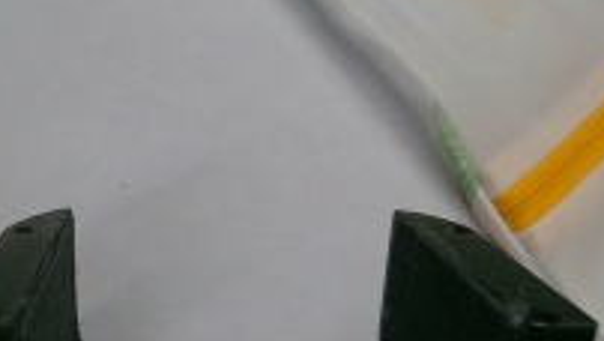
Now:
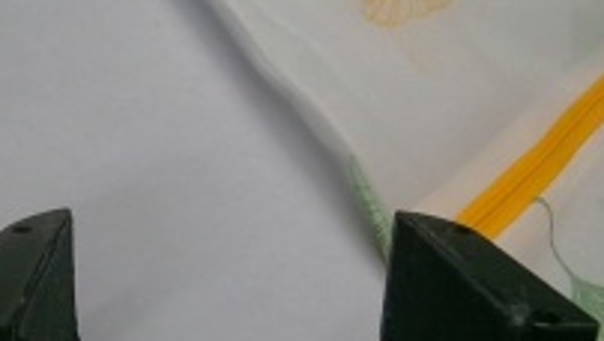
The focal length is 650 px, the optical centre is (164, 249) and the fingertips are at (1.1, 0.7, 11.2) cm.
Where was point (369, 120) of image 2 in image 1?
[449, 71]
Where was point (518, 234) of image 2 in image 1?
[599, 181]
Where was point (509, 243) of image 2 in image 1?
[588, 192]
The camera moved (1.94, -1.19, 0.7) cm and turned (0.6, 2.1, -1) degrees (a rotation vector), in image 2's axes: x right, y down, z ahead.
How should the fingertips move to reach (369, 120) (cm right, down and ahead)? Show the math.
Same point in image 1: (449, 71)
Lens distortion: small
With the camera's turn undone = (449, 71) rotated by (-0.6, -2.1, 1) degrees = (423, 86)
Shift in x = 423 - 369 = 54 px
Pixels from centre = 423 - 164 = 259 px
Depth = (focal length * move right - pixels from centre * move ahead) / shift = (650 * 1.94 - 259 * 0.7) / 54 = (1261 - 181.3) / 54 = 1079.7 / 54 = 20.0 cm
Right of the camera = (x - centre x) * depth / focal length = (369 - 164) * 20.0 / 650 = 6.3 cm
Down from the camera = (y - centre y) * depth / focal length = (120 - 249) * 20.0 / 650 = -4.0 cm
From the fingertips = (right, down, depth) - fingertips = (6.3, -4.0, 20.0) - (1.1, 0.7, 11.2) = (5.2, -4.7, 8.8) cm
If I closed now, would that point be between the fingertips? no
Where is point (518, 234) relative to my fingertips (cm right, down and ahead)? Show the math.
Same point in image 1: (599, 181)
Lens distortion: small
With the camera's turn undone = (599, 181) rotated by (-0.6, -2.1, 1) degrees = (566, 197)
Shift in x = 566 - 518 = 48 px
Pixels from centre = 566 - 164 = 402 px
Depth = (focal length * move right - pixels from centre * move ahead) / shift = (650 * 1.94 - 402 * 0.7) / 48 = (1261 - 281.4) / 48 = 979.6 / 48 = 20.4 cm
Right of the camera = (x - centre x) * depth / focal length = (518 - 164) * 20.4 / 650 = 11.1 cm
Down from the camera = (y - centre y) * depth / focal length = (234 - 249) * 20.4 / 650 = -0.5 cm
From the fingertips = (right, down, depth) - fingertips = (11.1, -0.5, 20.4) - (1.1, 0.7, 11.2) = (10.0, -1.2, 9.2) cm
If I closed now, would that point be between the fingertips? no
